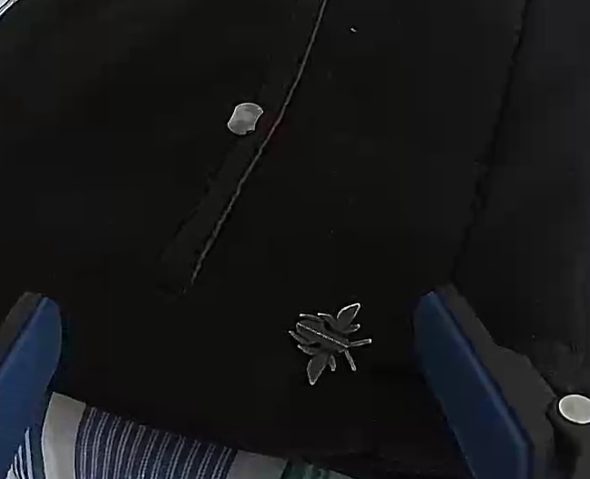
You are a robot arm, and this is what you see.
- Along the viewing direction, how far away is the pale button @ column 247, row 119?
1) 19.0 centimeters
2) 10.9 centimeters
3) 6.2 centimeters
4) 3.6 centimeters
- 1
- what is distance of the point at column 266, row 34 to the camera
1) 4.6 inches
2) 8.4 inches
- 2
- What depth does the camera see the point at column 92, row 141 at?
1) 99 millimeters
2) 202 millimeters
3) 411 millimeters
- 2
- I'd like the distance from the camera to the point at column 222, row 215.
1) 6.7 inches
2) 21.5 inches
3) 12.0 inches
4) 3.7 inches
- 1
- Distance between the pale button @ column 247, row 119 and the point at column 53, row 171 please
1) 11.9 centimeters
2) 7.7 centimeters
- 2
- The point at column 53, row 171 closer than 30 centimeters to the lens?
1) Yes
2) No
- 1
